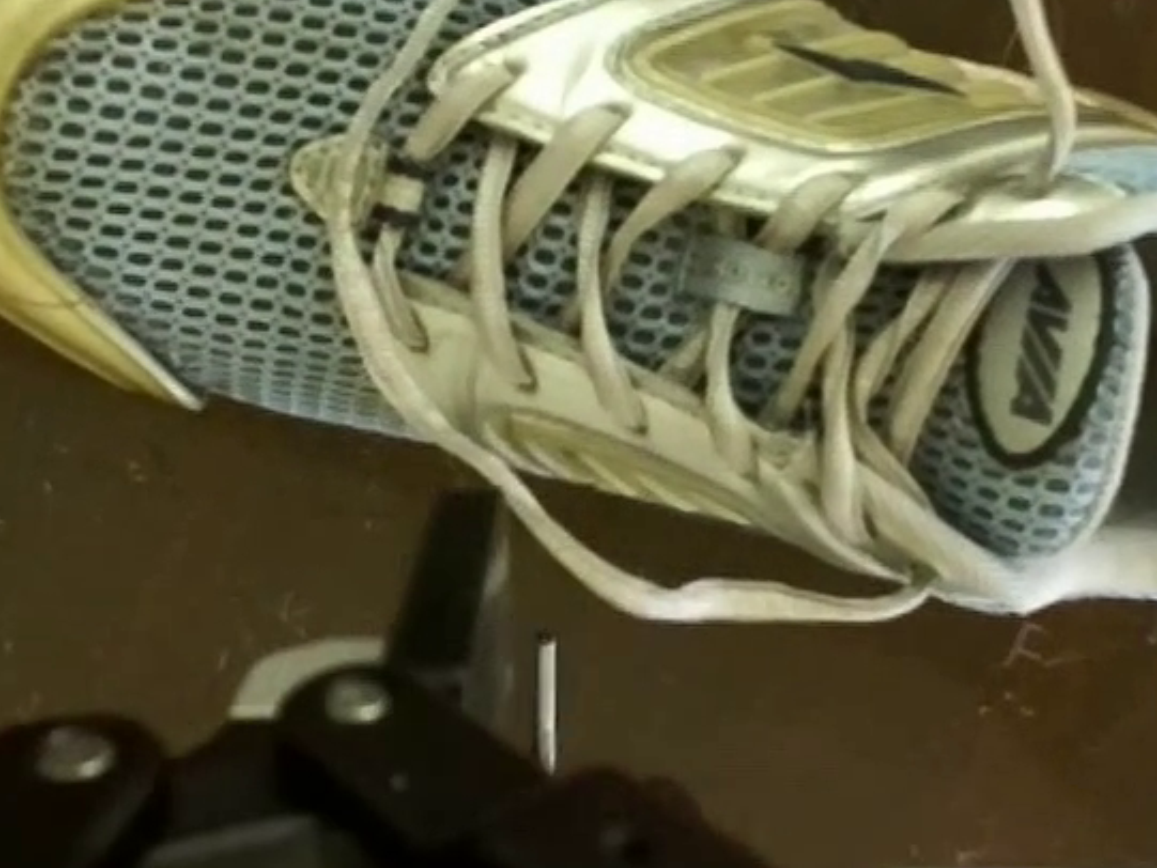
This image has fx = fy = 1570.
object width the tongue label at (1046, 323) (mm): 18
